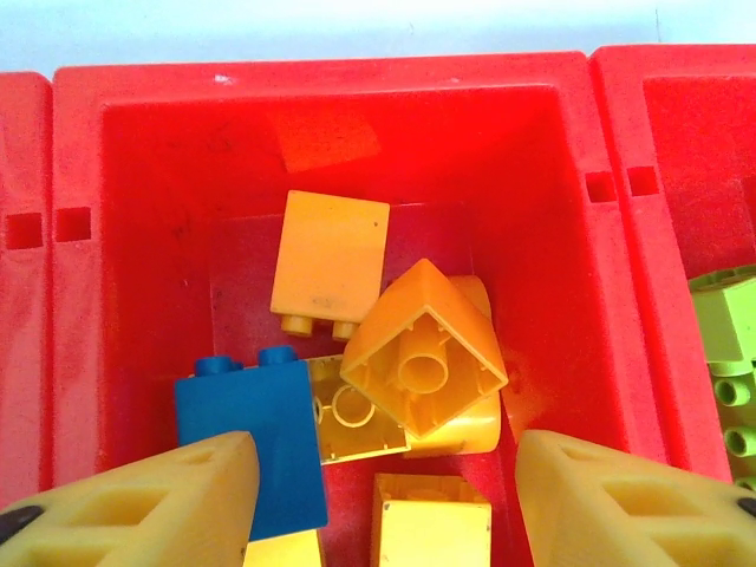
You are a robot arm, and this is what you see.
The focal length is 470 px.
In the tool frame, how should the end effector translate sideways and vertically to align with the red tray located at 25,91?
75 mm left / 66 mm up.
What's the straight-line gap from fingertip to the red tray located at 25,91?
About 105 mm.
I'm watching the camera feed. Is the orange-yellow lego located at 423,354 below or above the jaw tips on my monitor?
Above.
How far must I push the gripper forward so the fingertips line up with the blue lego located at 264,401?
About 17 mm.
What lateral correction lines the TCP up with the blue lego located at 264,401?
29 mm left.
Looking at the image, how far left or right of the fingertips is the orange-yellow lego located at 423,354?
10 mm right.
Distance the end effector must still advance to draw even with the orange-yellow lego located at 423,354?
About 32 mm.
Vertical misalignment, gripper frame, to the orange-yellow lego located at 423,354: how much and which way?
3 mm up.
